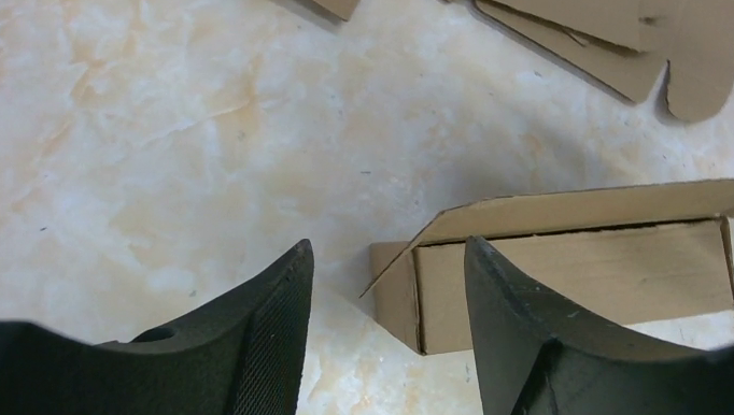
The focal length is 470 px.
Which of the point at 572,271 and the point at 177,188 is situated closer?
the point at 572,271

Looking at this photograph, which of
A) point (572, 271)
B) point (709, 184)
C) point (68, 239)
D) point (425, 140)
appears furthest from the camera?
point (425, 140)

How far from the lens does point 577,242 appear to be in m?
0.228

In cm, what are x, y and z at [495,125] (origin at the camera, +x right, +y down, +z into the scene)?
(9.4, -6.0, 33.3)

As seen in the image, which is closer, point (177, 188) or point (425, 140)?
point (177, 188)

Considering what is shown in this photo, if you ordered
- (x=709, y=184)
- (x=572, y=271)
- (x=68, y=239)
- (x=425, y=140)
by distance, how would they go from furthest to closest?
(x=425, y=140)
(x=68, y=239)
(x=572, y=271)
(x=709, y=184)

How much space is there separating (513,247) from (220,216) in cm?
17.6

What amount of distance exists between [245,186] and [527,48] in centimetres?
23.4

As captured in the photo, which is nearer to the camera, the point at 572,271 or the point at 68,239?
the point at 572,271

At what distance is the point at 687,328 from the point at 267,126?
1.105 ft

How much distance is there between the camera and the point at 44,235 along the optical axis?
0.274m

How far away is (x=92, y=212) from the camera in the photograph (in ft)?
0.918

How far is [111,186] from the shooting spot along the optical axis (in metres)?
0.284

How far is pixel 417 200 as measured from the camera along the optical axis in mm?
314

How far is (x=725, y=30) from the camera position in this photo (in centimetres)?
38.1

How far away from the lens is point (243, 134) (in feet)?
0.989

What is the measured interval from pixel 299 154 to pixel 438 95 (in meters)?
0.108

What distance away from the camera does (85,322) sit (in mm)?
270

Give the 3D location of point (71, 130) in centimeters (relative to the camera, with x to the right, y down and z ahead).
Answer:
(-17.7, -4.6, 28.5)

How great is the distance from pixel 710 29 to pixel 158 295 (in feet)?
1.568

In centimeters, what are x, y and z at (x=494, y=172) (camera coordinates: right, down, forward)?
(9.1, -2.5, 32.8)

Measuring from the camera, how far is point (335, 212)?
0.304 metres

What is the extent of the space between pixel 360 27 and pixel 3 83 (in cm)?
22.2
